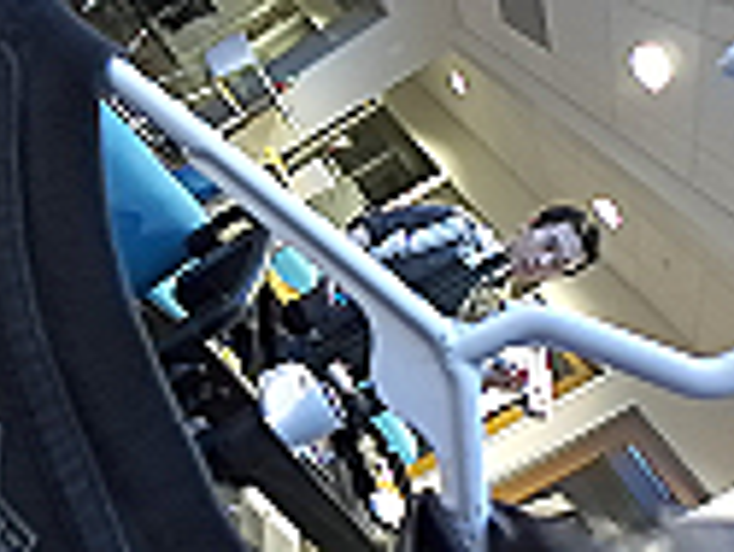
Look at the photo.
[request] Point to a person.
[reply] (x=455, y=267)
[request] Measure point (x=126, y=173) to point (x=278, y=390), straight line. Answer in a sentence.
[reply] The real-world distance between point (x=126, y=173) and point (x=278, y=390) is approximately 63 centimetres.
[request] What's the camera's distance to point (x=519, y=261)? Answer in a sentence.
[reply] Point (x=519, y=261) lies at roughly 160 centimetres from the camera.
